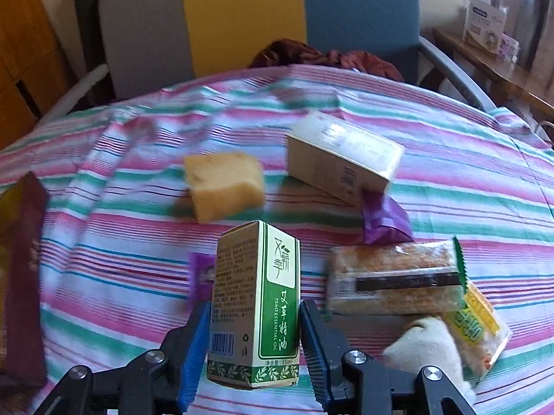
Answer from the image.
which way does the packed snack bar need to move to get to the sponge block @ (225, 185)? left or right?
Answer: left
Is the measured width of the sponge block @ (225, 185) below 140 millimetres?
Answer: yes
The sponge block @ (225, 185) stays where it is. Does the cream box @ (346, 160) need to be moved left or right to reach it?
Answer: left
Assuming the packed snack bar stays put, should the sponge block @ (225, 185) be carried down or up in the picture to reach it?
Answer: down
